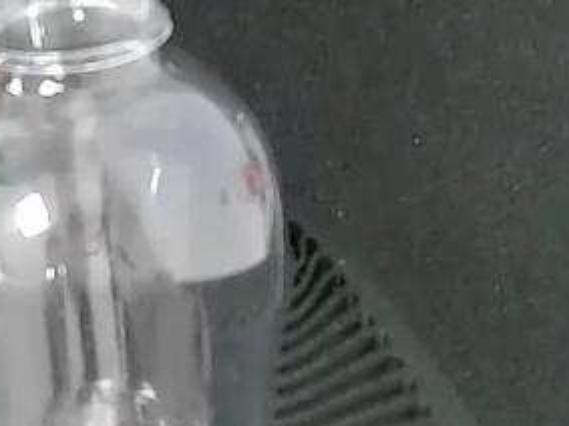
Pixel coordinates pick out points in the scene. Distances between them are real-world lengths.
**Question:** Any idea how far the spot at (314,203) is from the spot at (389,53)?
**Answer:** about 1.5 inches

**Question:** Find the depth of the spot at (280,131).
**Answer:** about 7.7 inches

**Question:** What is the depth value of the spot at (451,89)?
**Answer:** about 8.3 inches

**Question:** What's the depth to the spot at (389,53)?
**Answer:** about 8.0 inches

